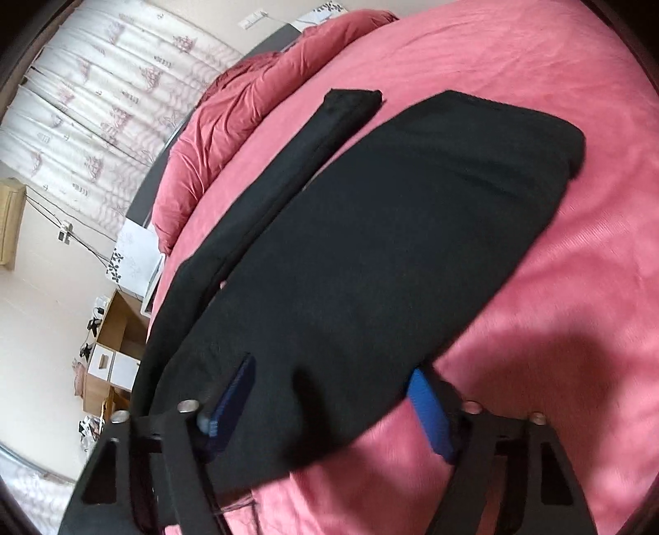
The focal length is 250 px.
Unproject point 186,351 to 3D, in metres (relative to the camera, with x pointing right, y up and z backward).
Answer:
(-0.143, -0.066, -0.222)

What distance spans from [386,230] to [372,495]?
0.127m

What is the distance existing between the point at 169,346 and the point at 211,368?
0.470 feet

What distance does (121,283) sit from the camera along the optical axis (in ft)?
5.001

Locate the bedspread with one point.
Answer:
[576,309]

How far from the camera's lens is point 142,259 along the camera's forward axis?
5.011 ft

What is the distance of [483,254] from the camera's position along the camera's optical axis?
8.9 cm

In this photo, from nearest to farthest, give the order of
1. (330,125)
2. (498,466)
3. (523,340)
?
(498,466) < (523,340) < (330,125)

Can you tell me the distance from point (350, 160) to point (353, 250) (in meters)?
0.084

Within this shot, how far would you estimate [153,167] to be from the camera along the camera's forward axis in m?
1.271

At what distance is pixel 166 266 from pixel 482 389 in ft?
3.424

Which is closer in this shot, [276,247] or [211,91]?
[276,247]

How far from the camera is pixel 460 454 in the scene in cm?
5.1

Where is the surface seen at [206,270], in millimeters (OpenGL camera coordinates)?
(-134, 18, -256)

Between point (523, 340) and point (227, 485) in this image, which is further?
point (227, 485)

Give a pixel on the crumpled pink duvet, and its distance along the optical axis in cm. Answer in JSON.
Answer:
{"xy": [247, 102], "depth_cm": 78.9}

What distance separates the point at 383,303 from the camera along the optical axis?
0.363ft

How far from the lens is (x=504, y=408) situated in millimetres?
66

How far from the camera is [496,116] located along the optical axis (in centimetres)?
10.1

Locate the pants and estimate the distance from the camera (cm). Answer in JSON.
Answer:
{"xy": [371, 247], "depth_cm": 12.8}
